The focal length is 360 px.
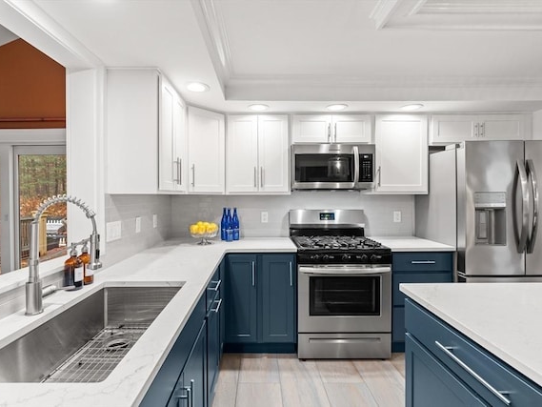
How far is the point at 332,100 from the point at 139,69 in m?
1.55

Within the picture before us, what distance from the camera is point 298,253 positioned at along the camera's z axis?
3007mm

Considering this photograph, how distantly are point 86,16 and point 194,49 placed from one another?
0.56 meters

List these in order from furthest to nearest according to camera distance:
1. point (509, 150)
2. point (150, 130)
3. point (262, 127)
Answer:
point (262, 127) > point (509, 150) > point (150, 130)

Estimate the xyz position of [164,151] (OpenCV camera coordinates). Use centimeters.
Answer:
(-71, -35, 239)

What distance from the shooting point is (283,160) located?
11.2ft

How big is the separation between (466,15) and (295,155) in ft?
5.42

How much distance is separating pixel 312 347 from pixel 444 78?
2.45 metres

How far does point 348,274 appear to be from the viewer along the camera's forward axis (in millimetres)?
2966

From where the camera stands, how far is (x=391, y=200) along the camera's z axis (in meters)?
3.76

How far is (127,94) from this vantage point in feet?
7.30

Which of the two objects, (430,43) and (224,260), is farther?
(224,260)

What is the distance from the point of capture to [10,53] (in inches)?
109

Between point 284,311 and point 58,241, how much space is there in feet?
6.32

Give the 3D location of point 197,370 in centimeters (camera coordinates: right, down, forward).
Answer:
(-35, 79, 170)

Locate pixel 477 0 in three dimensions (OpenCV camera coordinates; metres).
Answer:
(1.10, -1.08, 1.96)

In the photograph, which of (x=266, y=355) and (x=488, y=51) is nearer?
(x=488, y=51)

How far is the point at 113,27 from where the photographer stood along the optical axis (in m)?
1.70

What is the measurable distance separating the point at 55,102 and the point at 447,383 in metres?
3.13

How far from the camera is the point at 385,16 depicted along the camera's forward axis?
1.94 meters

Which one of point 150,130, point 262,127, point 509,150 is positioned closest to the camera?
point 150,130

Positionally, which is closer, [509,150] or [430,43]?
[430,43]

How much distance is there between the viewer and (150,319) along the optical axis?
1734 millimetres
